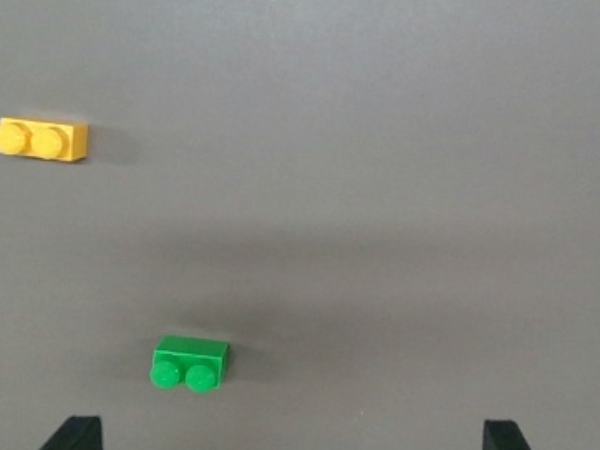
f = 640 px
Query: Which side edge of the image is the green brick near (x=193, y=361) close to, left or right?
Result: left
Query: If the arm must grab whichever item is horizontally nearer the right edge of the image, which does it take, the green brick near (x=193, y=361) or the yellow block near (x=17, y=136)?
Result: the green brick
